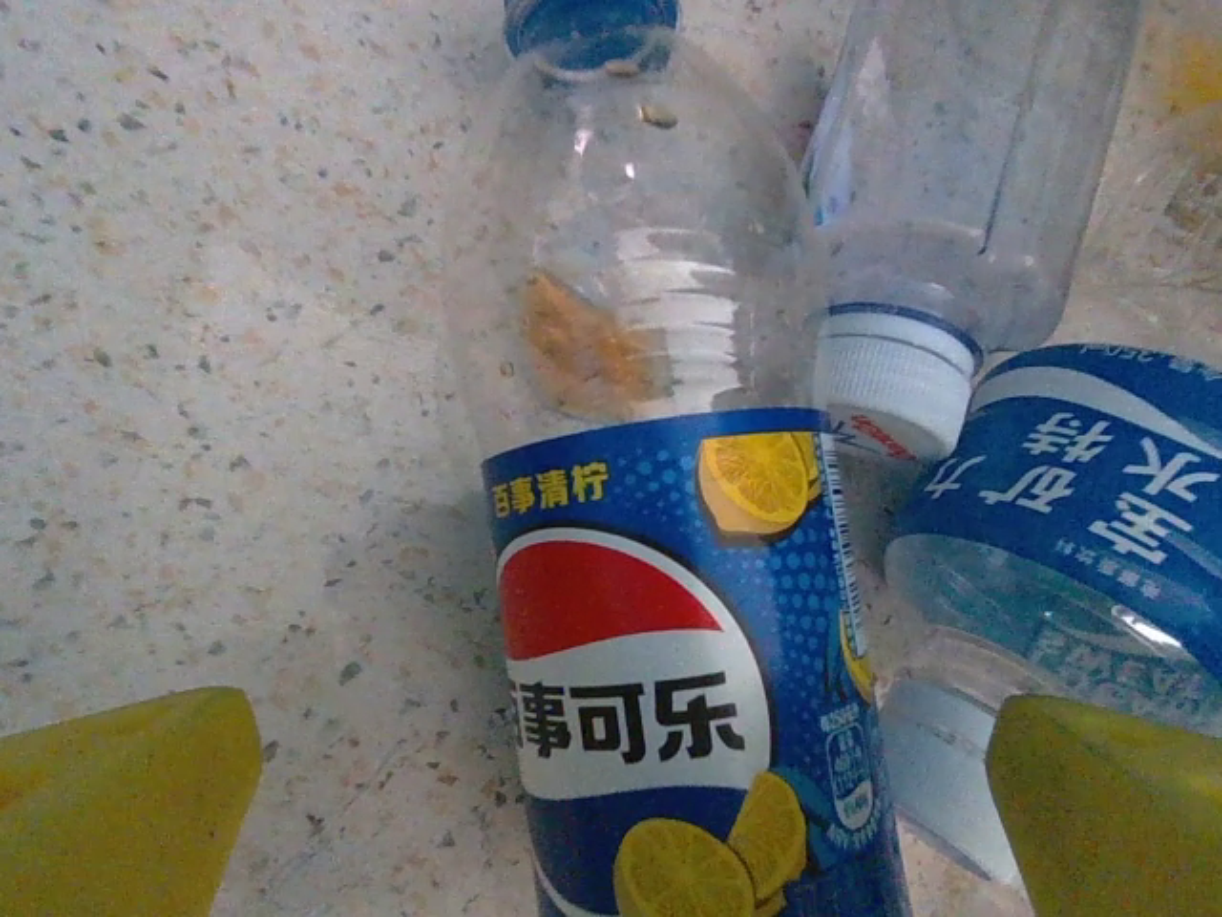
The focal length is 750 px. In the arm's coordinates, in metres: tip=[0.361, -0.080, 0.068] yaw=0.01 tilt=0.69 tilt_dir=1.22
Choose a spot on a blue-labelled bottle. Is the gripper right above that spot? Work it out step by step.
Blue-labelled bottle: pixel (1051, 507)
Where the gripper would land: (612, 724)
Error right in the picture ≈ 0.073 m
Error up in the picture ≈ 0.030 m
Picture right, in the arm's axes = (cos(yaw), sin(yaw)) = (cos(0.01), sin(0.01)) = (1.000, 0.010)
Picture up, in the arm's axes = (-sin(yaw), cos(yaw)) = (-0.010, 1.000)
Move = error right × picture right + error up × picture up = 0.073 × (1.000, 0.010) + 0.030 × (-0.010, 1.000) = (0.073, 0.031) m
Target = tip + move = (0.361, -0.080) + (0.073, 0.031) = (0.434, -0.049) m
Length of the move = √(0.073² + 0.031²) = 0.079 m
Lined up (within 0.02 m)? 0.079 ≥ 0.02, so no
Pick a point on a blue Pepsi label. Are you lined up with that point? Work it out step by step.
Blue Pepsi label: pixel (659, 650)
Where the gripper would land: (612, 724)
Error right in the picture ≈ 0.006 m
Error up in the picture ≈ 0.009 m
Picture right, in the arm's axes = (cos(yaw), sin(yaw)) = (cos(0.01), sin(0.01)) = (1.000, 0.010)
Picture up, in the arm's axes = (-sin(yaw), cos(yaw)) = (-0.010, 1.000)
Move = error right × picture right + error up × picture up = 0.006 × (1.000, 0.010) + 0.009 × (-0.010, 1.000) = (0.006, 0.009) m
Target = tip + move = (0.361, -0.080) + (0.006, 0.009) = (0.367, -0.071) m
Length of the move = √(0.006² + 0.009²) = 0.011 m
Lined up (within 0.02 m)? 0.011 < 0.02, so yes
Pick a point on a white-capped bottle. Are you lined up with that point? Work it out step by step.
White-capped bottle: pixel (955, 211)
Where the gripper would land: (612, 724)
Error right in the picture ≈ 0.070 m
Error up in the picture ≈ 0.086 m
Picture right, in the arm's axes = (cos(yaw), sin(yaw)) = (cos(0.01), sin(0.01)) = (1.000, 0.010)
Picture up, in the arm's axes = (-sin(yaw), cos(yaw)) = (-0.010, 1.000)
Move = error right × picture right + error up × picture up = 0.070 × (1.000, 0.010) + 0.086 × (-0.010, 1.000) = (0.069, 0.087) m
Target = tip + move = (0.361, -0.080) + (0.069, 0.087) = (0.430, 0.007) m
Length of the move = √(0.069² + 0.087²) = 0.111 m
Lined up (within 0.02 m)? 0.111 ≥ 0.02, so no
